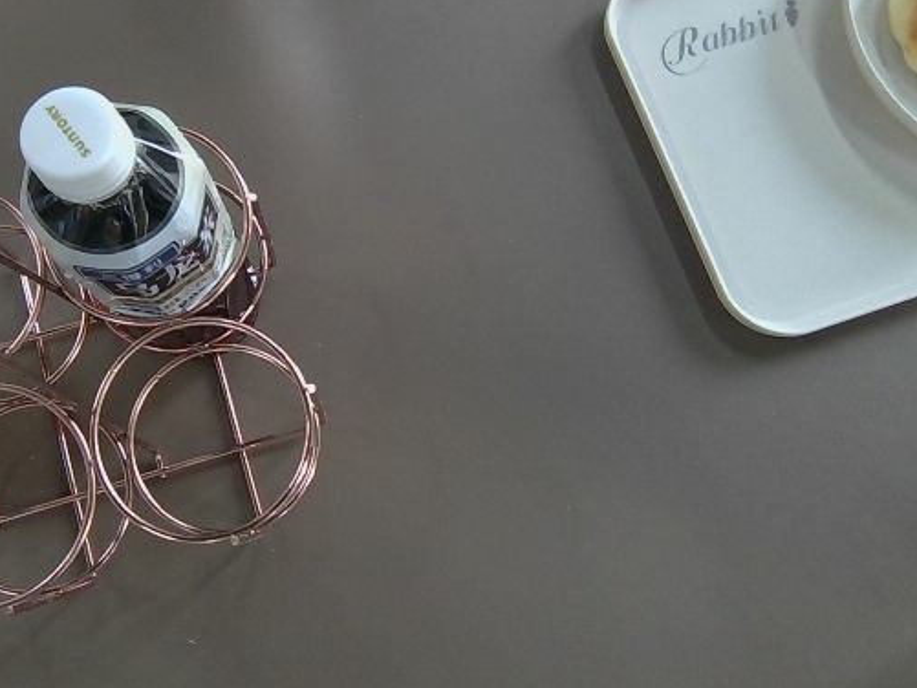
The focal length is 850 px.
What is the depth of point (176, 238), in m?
0.28
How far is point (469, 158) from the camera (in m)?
0.47
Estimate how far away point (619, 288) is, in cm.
45.4
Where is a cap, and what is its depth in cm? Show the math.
Location: (79, 147)
Opposite edges: (42, 181), (114, 108)
Size in pixels = √((114 - 42)² + (181 - 108)²) = 103 px
Real size ≈ 3.0 cm
Depth = focal length × real size / size in pixels = 850 × 3.0 / 103 = 24.8 cm
